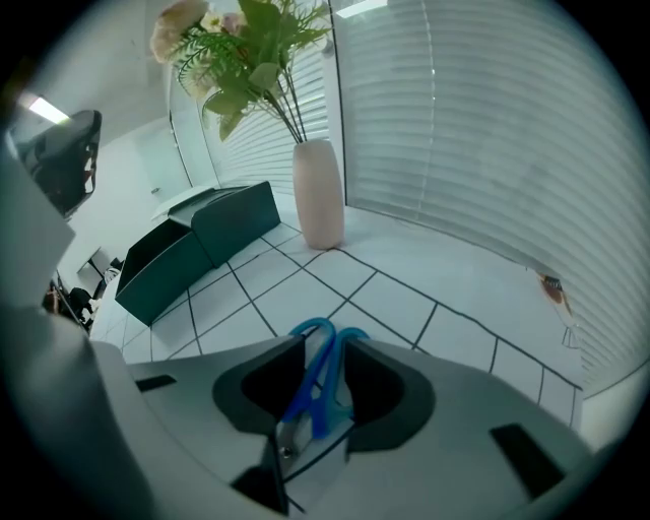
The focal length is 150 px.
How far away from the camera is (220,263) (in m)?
0.199

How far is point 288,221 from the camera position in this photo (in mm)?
285

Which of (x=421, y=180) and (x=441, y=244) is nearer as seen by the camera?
(x=441, y=244)

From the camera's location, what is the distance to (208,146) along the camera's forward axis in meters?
0.744

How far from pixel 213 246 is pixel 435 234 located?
333 mm

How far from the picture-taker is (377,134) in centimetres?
22.3

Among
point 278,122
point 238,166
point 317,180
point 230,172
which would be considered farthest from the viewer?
point 230,172

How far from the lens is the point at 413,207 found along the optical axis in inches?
10.26

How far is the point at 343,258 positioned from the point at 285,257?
78mm

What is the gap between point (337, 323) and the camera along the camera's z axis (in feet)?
0.416

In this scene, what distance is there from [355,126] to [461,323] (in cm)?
34.7

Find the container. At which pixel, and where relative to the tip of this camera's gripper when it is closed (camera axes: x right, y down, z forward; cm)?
(194, 248), offset (-16.4, -6.9, 5.5)

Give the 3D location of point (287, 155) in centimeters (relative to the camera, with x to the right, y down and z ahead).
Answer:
(-11.7, -31.4, 39.8)

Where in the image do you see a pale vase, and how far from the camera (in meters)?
(320,192), 0.158 meters

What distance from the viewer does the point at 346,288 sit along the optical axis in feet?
0.508

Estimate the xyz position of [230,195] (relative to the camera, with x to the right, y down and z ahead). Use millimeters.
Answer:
(-133, -90, 181)

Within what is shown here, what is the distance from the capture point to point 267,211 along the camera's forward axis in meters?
0.245

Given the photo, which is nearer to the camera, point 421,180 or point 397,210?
point 421,180
